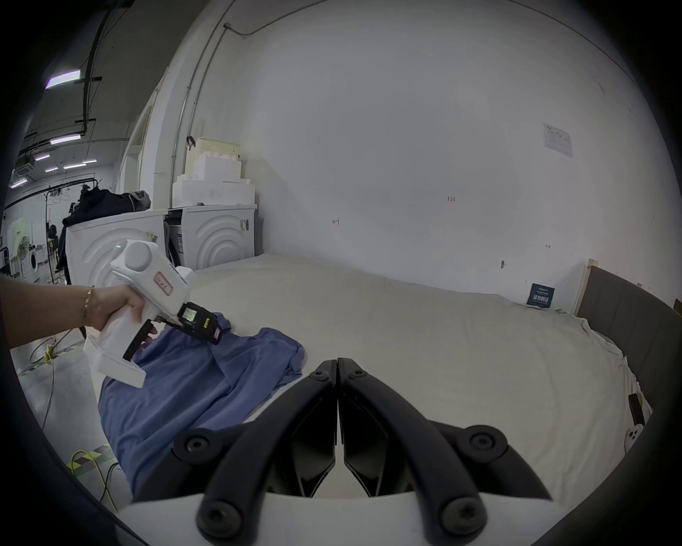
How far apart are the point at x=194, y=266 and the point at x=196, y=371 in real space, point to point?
About 86.1cm.
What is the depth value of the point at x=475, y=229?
About 87.0cm.
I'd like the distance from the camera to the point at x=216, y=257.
About 108.2cm.
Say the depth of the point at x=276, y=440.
About 4.5cm.
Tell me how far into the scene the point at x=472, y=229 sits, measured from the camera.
About 87.5cm.
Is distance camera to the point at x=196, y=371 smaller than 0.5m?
Yes.
